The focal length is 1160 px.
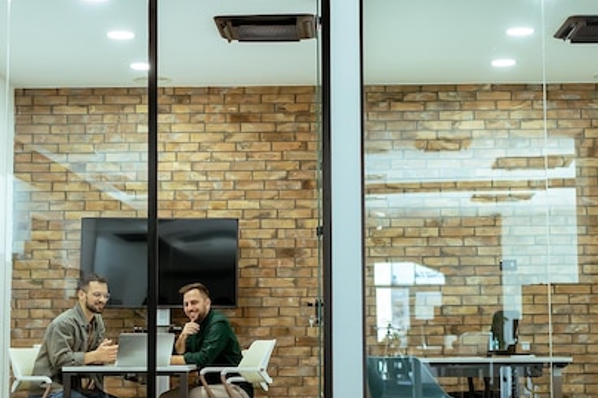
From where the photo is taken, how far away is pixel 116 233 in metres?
6.25

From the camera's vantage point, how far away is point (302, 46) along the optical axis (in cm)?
762

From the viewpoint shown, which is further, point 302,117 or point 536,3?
point 302,117

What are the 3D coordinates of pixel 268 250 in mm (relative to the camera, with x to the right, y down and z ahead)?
(-251, 430, 9621)

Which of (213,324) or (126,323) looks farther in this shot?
(213,324)

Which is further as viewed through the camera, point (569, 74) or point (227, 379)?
point (227, 379)

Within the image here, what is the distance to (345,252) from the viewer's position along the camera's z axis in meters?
6.14

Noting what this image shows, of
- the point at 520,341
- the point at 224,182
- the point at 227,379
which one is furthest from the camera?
the point at 224,182

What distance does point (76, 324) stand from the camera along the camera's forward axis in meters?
6.20

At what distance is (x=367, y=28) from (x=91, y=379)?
94.5 inches

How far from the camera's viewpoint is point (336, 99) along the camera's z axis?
6.23 metres

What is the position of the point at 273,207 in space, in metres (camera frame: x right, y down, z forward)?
(-0.21, 0.07, 9.66)

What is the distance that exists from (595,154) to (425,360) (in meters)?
1.41

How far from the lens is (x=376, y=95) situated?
6.23 m

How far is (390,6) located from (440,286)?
5.07 feet

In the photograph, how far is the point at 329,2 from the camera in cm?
627

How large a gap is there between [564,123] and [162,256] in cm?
441

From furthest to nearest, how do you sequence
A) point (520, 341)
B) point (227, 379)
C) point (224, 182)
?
point (224, 182) → point (227, 379) → point (520, 341)

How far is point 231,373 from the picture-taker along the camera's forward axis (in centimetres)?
786

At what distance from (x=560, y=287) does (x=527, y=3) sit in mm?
1546

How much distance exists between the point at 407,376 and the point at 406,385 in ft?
0.16

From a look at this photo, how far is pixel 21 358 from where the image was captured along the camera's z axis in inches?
242

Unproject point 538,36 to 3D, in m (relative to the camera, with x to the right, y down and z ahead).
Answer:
(1.28, -0.87, 6.19)
